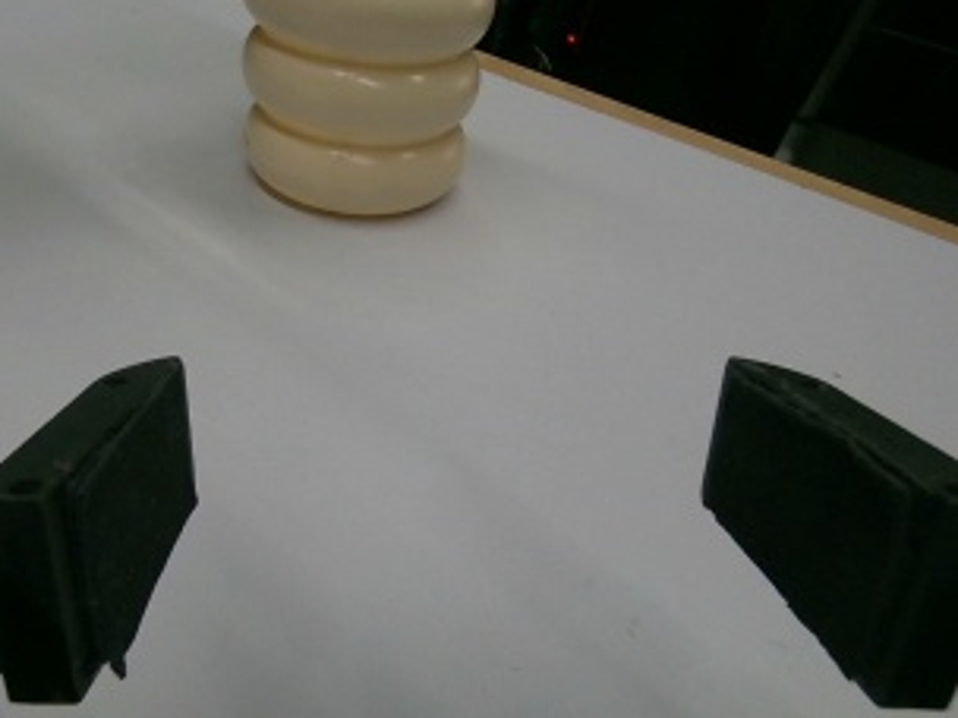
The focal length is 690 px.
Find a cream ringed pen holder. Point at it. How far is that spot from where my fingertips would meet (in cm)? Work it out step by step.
Where the fingertips would meet: pixel (443, 424), depth ≈ 11.2 cm
Cream ringed pen holder: pixel (360, 67), depth ≈ 25.8 cm
Forward = object depth - fingertip depth = 25.8 - 11.2 = 14.6 cm
Right of the fingertips ≈ -1.9 cm
Down from the fingertips ≈ -12.4 cm
Straight-line distance = sqrt(forward^2 + right^2 + down^2) = sqrt(14.6^2 + (-1.9)^2 + (-12.4)^2) = 19.2 cm
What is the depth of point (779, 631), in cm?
17.0
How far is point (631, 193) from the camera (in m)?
0.35
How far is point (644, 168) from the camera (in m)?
0.38
